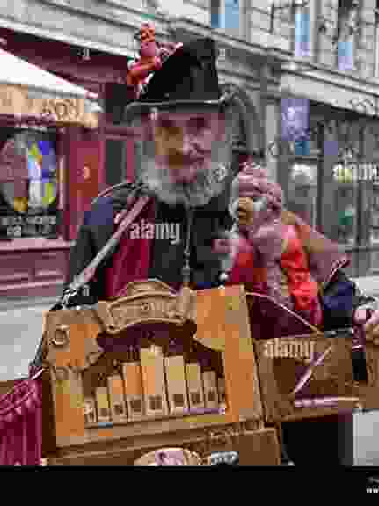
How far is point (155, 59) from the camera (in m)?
1.81
